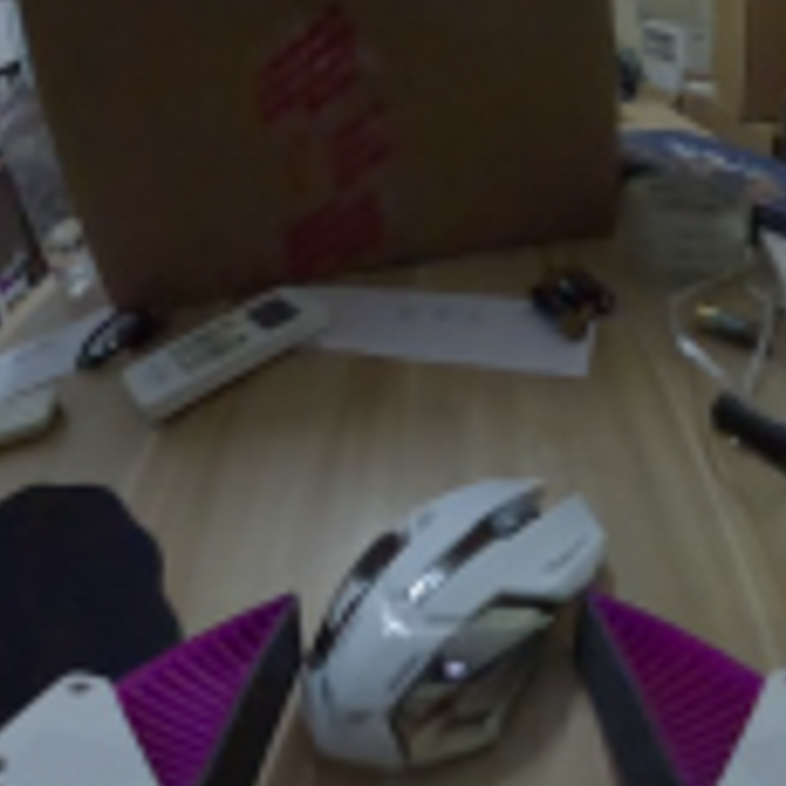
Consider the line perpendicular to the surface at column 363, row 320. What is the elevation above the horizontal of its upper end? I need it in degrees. about 90 deg
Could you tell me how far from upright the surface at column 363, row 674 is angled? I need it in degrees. about 65 deg
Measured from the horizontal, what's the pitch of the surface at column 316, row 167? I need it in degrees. about 87 deg
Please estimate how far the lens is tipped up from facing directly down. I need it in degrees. about 53 deg
